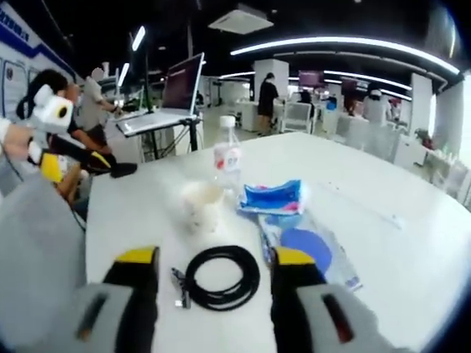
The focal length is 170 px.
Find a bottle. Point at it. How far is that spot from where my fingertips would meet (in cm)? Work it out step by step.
Where the fingertips would meet: at (226, 243), depth ~ 12.8 cm
Bottle: at (227, 149), depth ~ 36.3 cm
Ahead = object depth - fingertip depth = 36.3 - 12.8 = 23.5 cm
Right of the fingertips ~ 2.0 cm
Down from the fingertips ~ -10.3 cm
Distance = sqrt(ahead**2 + right**2 + down**2) = sqrt(23.5**2 + 2.0**2 + (-10.3)**2) = 25.7 cm
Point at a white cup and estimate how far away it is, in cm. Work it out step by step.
Position in the image: (201, 196)
Edges: (202, 181), (202, 232)
Apparent size = 232 - 181 = 51 px
Physical size ~ 8.7 cm
Distance = focal length * physical size / apparent size = 170 * 8.7 / 51 = 29.0 cm
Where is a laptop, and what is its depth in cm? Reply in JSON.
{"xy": [177, 107], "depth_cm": 67.6}
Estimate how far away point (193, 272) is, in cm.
21.0
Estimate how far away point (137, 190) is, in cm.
44.0
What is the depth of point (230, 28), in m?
2.664
